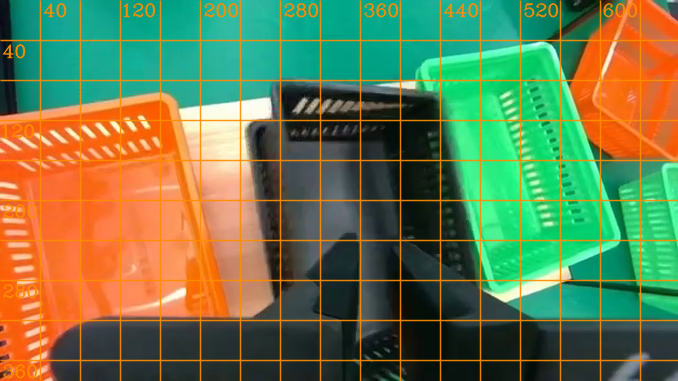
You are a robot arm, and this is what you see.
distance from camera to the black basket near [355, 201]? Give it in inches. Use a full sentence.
The z-distance from the camera to the black basket near [355, 201] is 10.1 inches.
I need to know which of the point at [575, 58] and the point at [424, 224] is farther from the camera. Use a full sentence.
Comparing the point at [575, 58] with the point at [424, 224], the object at greater depth is the point at [575, 58].
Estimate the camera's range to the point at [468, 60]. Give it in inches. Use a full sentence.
The z-distance from the camera to the point at [468, 60] is 9.4 inches.
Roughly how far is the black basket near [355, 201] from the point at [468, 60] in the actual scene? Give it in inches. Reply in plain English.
Straight-line distance, the black basket near [355, 201] to the point at [468, 60]: 5.0 inches.
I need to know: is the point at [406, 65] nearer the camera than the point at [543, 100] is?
No
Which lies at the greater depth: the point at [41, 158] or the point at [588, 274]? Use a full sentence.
Between the point at [41, 158] and the point at [588, 274], the one lying at greater depth is the point at [588, 274].
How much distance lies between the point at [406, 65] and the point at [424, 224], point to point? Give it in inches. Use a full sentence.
The distance of the point at [406, 65] from the point at [424, 224] is about 7.2 inches.
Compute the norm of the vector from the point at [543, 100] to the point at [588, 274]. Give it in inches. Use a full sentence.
The real-world distance between the point at [543, 100] and the point at [588, 274] is approximately 8.2 inches.
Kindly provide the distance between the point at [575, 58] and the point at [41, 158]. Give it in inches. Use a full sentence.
A string stretched from the point at [575, 58] to the point at [41, 158] would measure 19.9 inches.
